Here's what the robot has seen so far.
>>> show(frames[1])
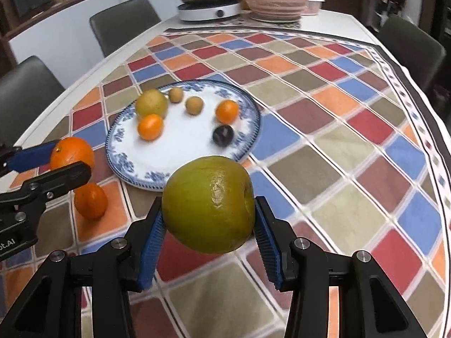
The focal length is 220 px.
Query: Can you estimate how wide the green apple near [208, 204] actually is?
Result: 0.044 m
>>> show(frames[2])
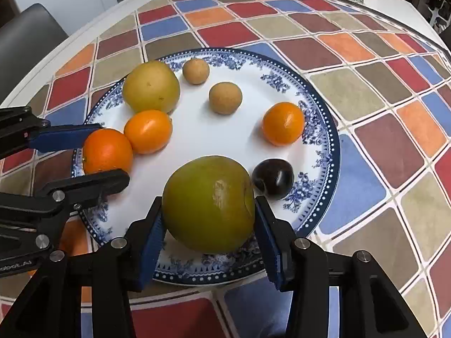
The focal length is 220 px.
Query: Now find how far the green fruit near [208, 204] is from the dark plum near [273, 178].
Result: 0.054 m
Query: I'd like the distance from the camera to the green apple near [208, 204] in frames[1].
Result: 0.087 m
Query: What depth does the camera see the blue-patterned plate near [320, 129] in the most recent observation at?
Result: 0.153 m
